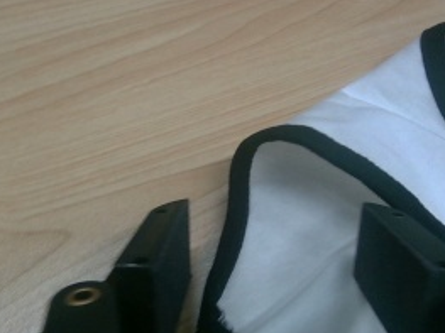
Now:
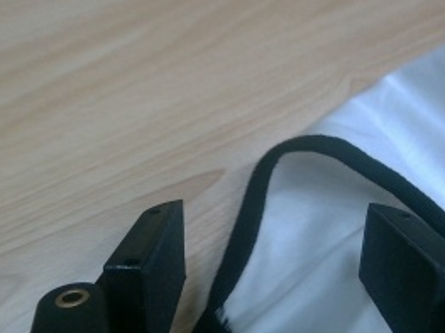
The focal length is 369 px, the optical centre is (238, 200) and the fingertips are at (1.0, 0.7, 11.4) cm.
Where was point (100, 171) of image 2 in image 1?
[150, 144]
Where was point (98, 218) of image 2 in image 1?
[146, 186]
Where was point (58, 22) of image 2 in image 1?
[119, 14]
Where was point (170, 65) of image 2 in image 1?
[221, 56]
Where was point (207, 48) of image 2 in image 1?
[257, 44]
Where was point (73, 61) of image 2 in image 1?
[131, 47]
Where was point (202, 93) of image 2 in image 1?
[250, 84]
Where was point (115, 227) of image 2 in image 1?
[161, 196]
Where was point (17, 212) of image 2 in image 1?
[70, 173]
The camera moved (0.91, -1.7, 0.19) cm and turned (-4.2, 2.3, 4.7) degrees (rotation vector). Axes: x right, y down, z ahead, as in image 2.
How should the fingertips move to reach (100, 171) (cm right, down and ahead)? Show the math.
Match in image 1: (150, 144)
Lens distortion: small
Corrected for the turn = (150, 144) rotated by (4.2, -2.3, -4.7) degrees = (127, 123)
Parallax in y = 123 - 171 = -48 px
Pixels from centre = 123 - 200 = -77 px
Depth = (focal length × move down - pixels from centre × move ahead) / parallax = (369 × (-1.7) - (-77) × 0.19) / (-48) = (-627.3 - (-14.63)) / (-48) = -612.67 / (-48) = 12.8 cm
Right of the camera = (x - centre x) × depth / focal length = (100 - 238) × 12.8 / 369 = -4.8 cm
Down from the camera = (y - centre y) × depth / focal length = (171 - 200) × 12.8 / 369 = -1.0 cm
Offset = (right, down, depth) - fingertips = (-4.8, -1.0, 12.8) - (1.0, 0.7, 11.4) = (-5.8, -1.7, 1.4) cm
Is that point where the fingertips would close? no
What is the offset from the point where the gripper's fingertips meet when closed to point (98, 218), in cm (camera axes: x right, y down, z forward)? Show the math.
Match in image 1: (146, 186)
Lens distortion: small
Corrected for the turn = (146, 186) rotated by (4.2, -2.3, -4.7) degrees = (128, 167)
Parallax in y = 167 - 218 = -51 px
Pixels from centre = 167 - 200 = -33 px
Depth = (focal length × move down - pixels from centre × move ahead) / parallax = (369 × (-1.7) - (-33) × 0.19) / (-51) = (-627.3 - (-6.27)) / (-51) = -621.03 / (-51) = 12.2 cm
Right of the camera = (x - centre x) × depth / focal length = (98 - 238) × 12.2 / 369 = -4.6 cm
Down from the camera = (y - centre y) × depth / focal length = (218 - 200) × 12.2 / 369 = 0.6 cm
Offset = (right, down, depth) - fingertips = (-4.6, 0.6, 12.2) - (1.0, 0.7, 11.4) = (-5.6, -0.1, 0.8) cm
Is that point where the fingertips would close? no
